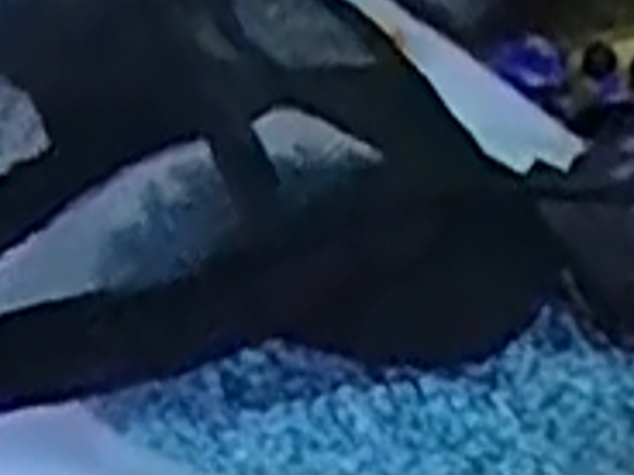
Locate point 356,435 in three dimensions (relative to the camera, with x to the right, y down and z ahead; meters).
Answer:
(0.011, 0.056, 0.552)

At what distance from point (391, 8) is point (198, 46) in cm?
18.8

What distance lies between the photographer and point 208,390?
573mm

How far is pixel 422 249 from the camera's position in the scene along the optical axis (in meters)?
0.583

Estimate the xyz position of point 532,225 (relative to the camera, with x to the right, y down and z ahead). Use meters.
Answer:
(0.065, -0.004, 0.586)

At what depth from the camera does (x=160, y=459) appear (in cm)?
54.5

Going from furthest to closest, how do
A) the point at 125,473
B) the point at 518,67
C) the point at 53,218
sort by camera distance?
the point at 518,67 → the point at 53,218 → the point at 125,473

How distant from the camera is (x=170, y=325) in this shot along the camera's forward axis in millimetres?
566

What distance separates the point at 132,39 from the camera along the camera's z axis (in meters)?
0.635

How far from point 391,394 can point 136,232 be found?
0.467ft

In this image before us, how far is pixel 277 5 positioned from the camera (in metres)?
0.611

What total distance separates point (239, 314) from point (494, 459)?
3.35 inches

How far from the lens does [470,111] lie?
80.5cm

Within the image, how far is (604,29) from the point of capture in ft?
2.854

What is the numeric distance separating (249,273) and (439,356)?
6.3 cm

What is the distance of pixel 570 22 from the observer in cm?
86.0

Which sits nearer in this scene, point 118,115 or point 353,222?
point 353,222

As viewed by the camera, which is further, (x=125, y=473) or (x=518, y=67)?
(x=518, y=67)

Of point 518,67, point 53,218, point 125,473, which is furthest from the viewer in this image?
point 518,67

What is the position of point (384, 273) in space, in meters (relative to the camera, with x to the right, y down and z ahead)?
(0.020, 0.011, 0.582)

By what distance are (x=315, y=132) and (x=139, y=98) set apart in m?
0.080

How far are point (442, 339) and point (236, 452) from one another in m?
0.081
